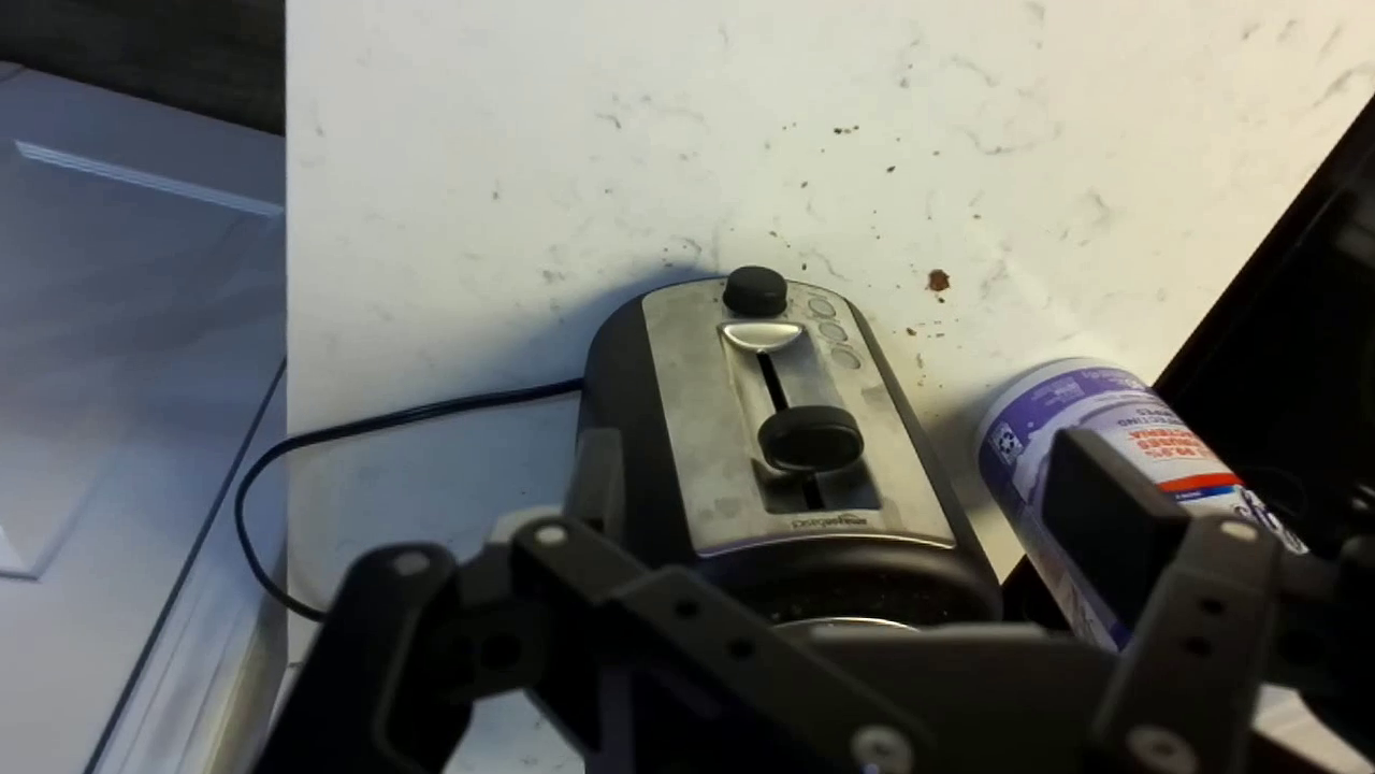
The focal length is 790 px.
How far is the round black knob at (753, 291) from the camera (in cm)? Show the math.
True size: about 2.8 cm
Edges: (724, 291), (786, 291)
Size in pixels = 786 - 724 = 62 px
Depth = focal length * true size / size in pixels = 790 * 2.8 / 62 = 35.7 cm
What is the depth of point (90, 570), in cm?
56.3
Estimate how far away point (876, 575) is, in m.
0.259
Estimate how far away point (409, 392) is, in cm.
41.3
